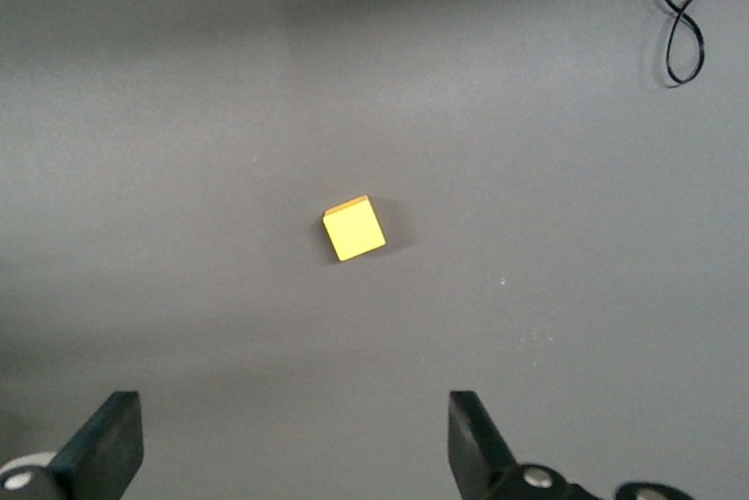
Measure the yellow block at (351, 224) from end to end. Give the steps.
True span ~ 5.4 cm
Edges: (343, 203), (363, 252)
Span in the image = sqrt((363 - 343)**2 + (252 - 203)**2) = 53 px
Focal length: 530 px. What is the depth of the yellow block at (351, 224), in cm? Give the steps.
Distance from the camera = focal length * true span / span in the image = 530 * 5.4 / 53 = 54.0 cm
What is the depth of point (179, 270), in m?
0.608
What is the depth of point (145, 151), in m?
0.591
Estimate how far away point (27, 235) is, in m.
0.613
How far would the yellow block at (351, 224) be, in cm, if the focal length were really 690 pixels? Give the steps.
Distance from the camera = focal length * true span / span in the image = 690 * 5.4 / 53 = 70.3 cm
